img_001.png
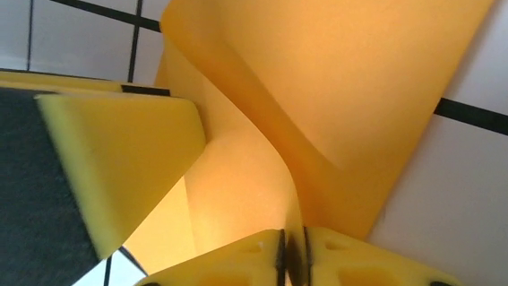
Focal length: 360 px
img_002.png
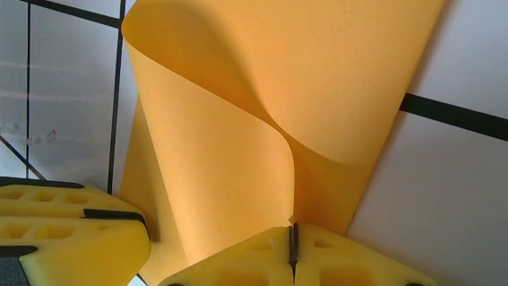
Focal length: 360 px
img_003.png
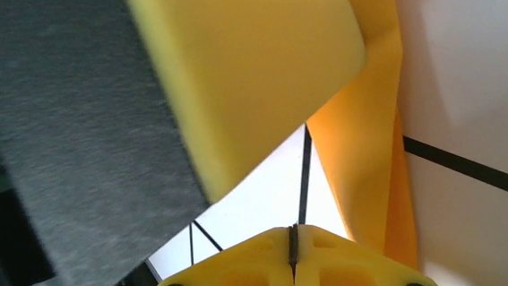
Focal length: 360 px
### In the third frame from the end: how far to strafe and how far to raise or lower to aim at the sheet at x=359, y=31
Right by 1.6 cm, up by 5.1 cm

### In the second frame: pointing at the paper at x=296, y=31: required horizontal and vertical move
Right by 0.0 cm, up by 5.1 cm

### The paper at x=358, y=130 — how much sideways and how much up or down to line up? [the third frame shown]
Right by 1.8 cm, up by 2.5 cm

